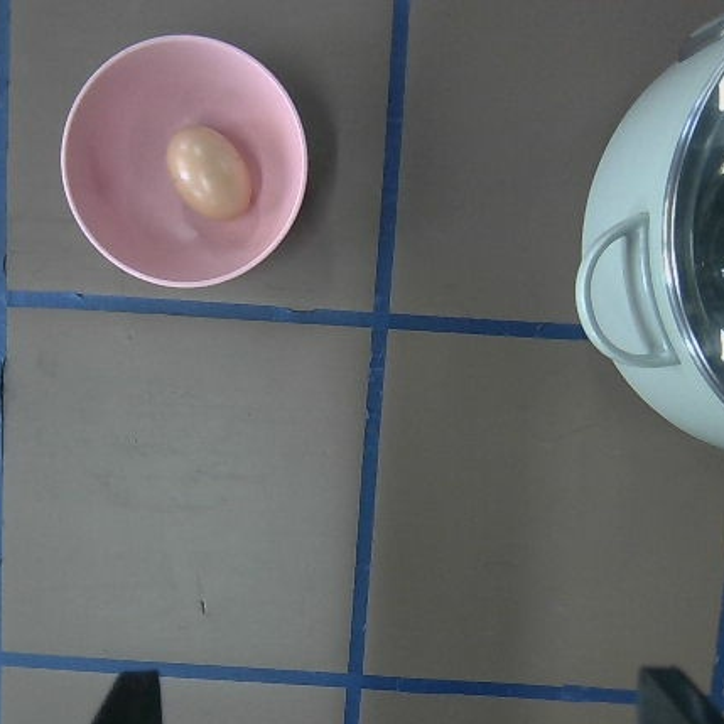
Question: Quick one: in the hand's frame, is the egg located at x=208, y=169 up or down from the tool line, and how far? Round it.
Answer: 17cm up

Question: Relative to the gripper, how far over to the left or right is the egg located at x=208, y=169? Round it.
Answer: 9cm left

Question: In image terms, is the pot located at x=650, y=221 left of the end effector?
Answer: Nope

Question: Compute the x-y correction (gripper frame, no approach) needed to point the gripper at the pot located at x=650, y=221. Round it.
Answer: 13cm right, then 12cm up

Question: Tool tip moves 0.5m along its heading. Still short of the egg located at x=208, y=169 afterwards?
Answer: Nope

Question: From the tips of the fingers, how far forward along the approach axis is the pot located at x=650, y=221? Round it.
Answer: 21cm

